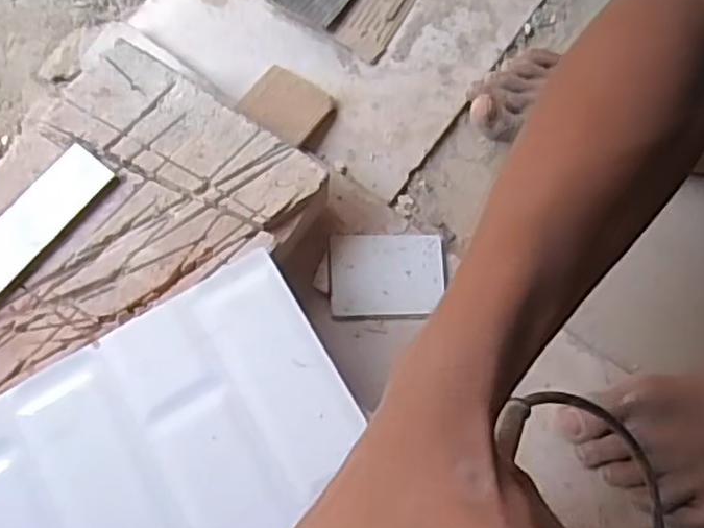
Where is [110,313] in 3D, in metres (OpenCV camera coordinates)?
(-0.160, 0.031, 0.454)

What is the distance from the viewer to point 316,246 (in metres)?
0.54

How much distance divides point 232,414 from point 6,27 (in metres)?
0.55

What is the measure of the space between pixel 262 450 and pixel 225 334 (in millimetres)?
74

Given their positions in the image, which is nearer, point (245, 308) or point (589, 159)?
point (589, 159)

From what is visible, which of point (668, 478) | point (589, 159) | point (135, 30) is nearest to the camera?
point (589, 159)

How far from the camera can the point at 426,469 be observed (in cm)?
24.5

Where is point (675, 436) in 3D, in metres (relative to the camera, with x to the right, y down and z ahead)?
(0.221, 0.117, 0.502)

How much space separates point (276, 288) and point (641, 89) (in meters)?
0.25

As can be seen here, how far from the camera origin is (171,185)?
47.7 centimetres

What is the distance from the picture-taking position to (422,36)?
60.3 centimetres

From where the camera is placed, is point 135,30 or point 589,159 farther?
point 135,30

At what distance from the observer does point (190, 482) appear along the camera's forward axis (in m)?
0.42

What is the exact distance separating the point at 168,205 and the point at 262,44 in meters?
0.20

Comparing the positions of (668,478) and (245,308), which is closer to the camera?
(245,308)

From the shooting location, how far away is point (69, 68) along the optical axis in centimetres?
69.5

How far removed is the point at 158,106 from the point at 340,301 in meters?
0.20

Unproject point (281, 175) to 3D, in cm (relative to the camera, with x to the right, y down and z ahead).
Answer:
(-5.1, -6.3, 48.1)

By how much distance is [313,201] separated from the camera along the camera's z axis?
49.3 cm

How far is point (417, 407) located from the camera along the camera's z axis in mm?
257

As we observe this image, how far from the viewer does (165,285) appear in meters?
0.46

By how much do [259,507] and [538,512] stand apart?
189mm

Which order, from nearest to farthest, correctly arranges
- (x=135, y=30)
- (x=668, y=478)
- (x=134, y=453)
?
1. (x=134, y=453)
2. (x=668, y=478)
3. (x=135, y=30)
